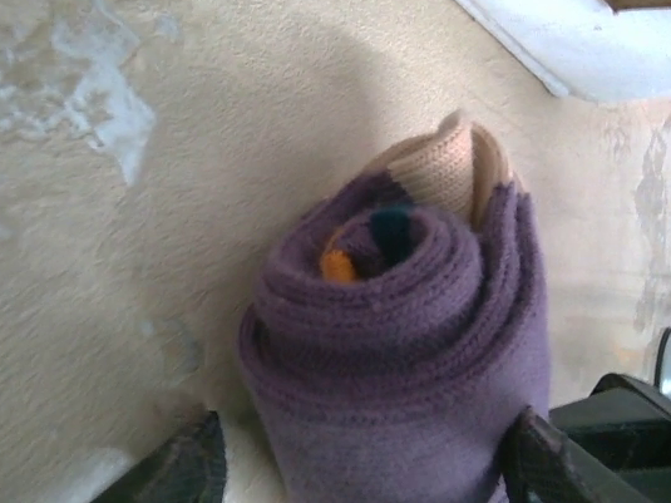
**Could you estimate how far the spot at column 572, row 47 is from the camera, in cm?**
approx. 15.8 cm

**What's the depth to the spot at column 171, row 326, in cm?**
approx. 9.1 cm

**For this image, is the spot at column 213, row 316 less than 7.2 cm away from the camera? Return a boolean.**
false

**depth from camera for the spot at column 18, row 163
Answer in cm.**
approx. 7.3 cm

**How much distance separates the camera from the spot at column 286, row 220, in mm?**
approx. 109 mm

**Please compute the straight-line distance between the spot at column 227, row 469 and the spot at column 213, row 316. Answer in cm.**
approx. 3.3 cm

